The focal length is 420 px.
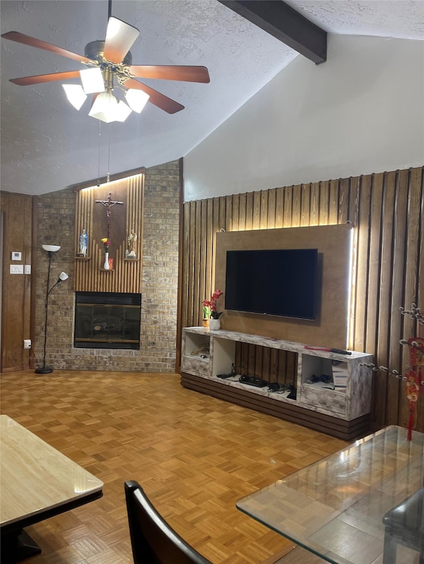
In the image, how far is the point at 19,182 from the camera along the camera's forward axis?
5.35 metres

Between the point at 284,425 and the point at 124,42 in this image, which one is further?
the point at 284,425

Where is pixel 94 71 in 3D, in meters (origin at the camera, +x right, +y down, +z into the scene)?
(-0.69, -1.24, 2.44)

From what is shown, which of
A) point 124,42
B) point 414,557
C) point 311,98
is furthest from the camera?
point 311,98

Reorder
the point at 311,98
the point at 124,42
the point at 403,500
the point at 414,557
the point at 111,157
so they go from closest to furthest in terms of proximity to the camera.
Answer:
the point at 414,557
the point at 403,500
the point at 124,42
the point at 311,98
the point at 111,157

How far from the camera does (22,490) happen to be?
166 cm

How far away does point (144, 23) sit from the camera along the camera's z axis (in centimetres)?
321

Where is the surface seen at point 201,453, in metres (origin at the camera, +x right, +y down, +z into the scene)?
(-0.08, 1.34, 3.23)

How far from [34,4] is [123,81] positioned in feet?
2.46

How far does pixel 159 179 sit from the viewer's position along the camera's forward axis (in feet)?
19.4

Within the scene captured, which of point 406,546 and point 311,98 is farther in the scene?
point 311,98

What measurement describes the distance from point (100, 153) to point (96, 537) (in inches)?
164

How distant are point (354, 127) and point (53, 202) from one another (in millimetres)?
4084

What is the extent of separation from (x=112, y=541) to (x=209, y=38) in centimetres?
384

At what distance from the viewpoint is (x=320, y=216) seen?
13.9 feet

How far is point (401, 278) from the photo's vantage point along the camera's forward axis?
3.62 meters

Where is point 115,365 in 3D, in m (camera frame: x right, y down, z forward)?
(-1.37, 1.19, 5.90)

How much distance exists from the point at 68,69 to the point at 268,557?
146 inches

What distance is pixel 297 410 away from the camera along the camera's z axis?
4000 millimetres

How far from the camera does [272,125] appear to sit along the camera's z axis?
15.5ft

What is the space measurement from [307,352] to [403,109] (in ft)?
7.61

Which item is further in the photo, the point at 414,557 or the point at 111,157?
the point at 111,157

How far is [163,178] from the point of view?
5906mm
